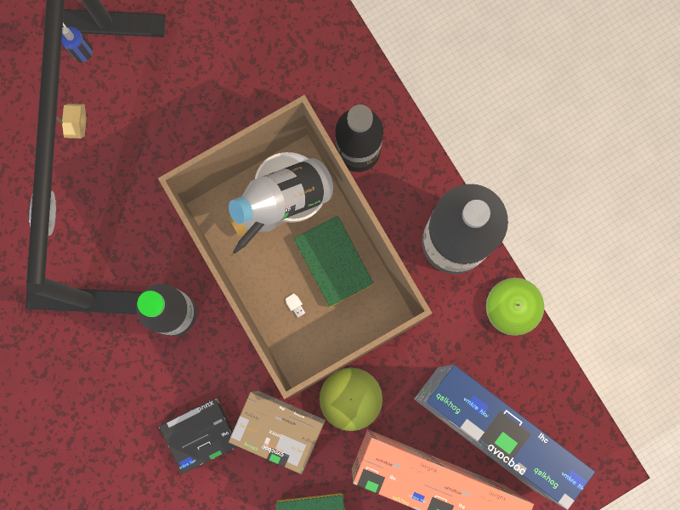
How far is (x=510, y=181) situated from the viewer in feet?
8.526

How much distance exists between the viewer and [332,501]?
179.2 centimetres

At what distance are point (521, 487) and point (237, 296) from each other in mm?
449

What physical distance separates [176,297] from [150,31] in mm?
398

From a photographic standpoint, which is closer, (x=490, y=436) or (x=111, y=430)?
(x=490, y=436)

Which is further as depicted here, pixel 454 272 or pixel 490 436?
pixel 454 272

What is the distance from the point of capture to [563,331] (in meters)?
2.572

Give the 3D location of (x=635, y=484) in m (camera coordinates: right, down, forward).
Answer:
(0.388, 0.301, 1.827)

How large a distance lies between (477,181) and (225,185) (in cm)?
84.3

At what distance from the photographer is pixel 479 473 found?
72.03 inches

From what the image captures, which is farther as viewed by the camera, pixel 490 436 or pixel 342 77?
pixel 342 77

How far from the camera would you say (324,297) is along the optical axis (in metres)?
1.820

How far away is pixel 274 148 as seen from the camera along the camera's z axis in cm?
183.1

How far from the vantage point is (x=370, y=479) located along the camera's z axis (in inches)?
61.00

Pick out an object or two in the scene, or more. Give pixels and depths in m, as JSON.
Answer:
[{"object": "bottle", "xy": [166, 310], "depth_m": 1.657}]

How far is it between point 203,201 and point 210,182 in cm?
5.6

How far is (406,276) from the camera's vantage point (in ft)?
5.358

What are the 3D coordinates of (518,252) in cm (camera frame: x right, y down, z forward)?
(33.3, -0.6, 258.6)
